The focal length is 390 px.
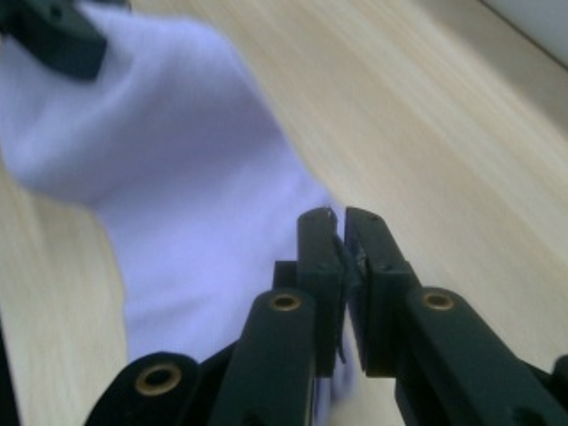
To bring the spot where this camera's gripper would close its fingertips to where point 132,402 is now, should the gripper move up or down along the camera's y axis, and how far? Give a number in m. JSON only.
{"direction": "down", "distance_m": 0.018}

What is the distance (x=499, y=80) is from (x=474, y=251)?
0.094 meters

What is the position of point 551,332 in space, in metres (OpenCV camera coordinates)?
(0.093, 0.042, 0.130)

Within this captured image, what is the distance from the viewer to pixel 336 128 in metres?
0.178

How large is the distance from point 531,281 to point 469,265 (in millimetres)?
23

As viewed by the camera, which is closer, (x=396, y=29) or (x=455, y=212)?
(x=455, y=212)

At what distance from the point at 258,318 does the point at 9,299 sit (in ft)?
0.435

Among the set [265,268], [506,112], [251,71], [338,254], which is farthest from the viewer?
[251,71]

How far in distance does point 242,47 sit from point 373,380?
17.4cm

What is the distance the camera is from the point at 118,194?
15.2cm

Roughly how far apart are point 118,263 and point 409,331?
0.122 metres

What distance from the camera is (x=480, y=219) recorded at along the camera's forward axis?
0.496ft

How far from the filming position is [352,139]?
174 millimetres

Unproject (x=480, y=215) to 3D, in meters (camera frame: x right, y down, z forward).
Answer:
(0.079, 0.001, 0.152)

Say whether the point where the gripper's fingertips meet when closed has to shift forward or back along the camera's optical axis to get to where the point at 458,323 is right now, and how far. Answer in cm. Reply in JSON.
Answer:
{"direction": "back", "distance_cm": 4.9}

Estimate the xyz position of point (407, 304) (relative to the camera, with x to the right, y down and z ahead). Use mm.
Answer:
(22, 17, 69)

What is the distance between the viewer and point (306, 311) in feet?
0.221

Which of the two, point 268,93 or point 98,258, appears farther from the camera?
point 268,93

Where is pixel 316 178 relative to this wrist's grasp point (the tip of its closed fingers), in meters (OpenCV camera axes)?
(0.000, -0.023, 0.054)

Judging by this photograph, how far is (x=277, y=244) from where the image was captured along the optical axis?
15.3cm

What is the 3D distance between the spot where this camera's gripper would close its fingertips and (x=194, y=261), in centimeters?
6.1

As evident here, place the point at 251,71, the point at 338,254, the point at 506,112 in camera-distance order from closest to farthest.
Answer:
the point at 338,254
the point at 506,112
the point at 251,71

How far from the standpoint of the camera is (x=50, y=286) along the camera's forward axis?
15.2 centimetres

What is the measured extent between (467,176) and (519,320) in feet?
0.199

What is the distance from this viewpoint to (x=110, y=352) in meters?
0.139

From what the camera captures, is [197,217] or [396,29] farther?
[396,29]

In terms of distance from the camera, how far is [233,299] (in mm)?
133
